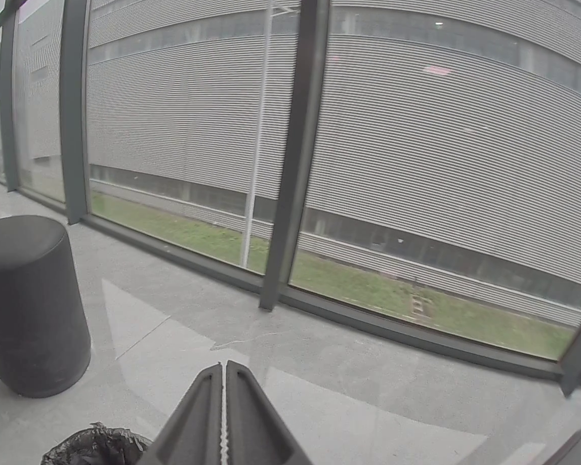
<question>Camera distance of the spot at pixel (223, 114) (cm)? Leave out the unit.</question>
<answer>98.5</answer>
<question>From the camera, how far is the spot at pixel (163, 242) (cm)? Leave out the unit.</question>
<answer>130.8</answer>
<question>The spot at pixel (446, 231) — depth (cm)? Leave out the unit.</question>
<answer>90.1</answer>
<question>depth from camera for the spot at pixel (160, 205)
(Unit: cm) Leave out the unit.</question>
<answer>124.1</answer>
